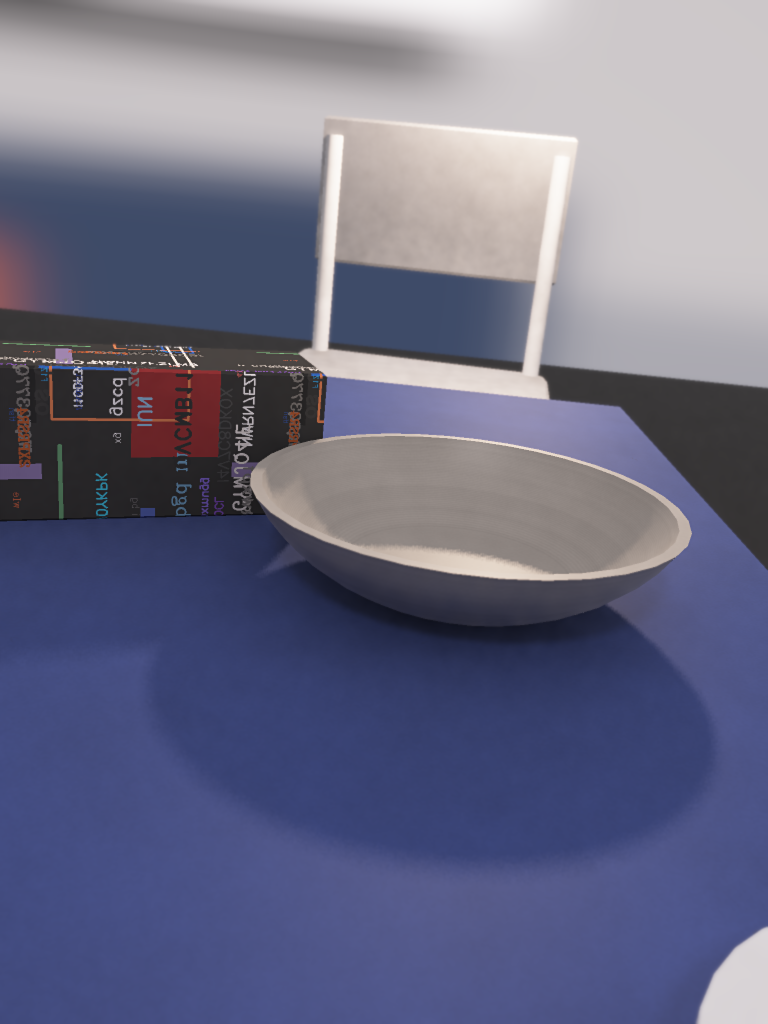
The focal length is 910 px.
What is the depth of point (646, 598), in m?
0.252
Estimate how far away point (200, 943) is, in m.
0.124
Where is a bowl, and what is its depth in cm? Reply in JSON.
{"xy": [467, 525], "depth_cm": 28.0}
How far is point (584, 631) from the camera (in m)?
0.228
